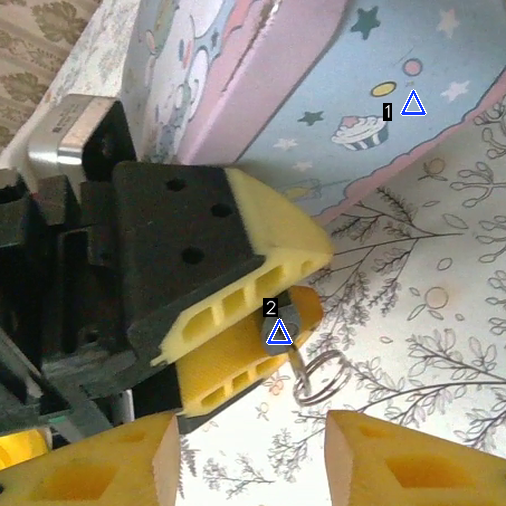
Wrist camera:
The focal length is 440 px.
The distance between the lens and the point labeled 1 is 11.7 cm.
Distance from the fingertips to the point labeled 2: 5.0 cm.
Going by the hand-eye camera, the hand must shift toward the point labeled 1 up.
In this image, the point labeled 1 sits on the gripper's right.
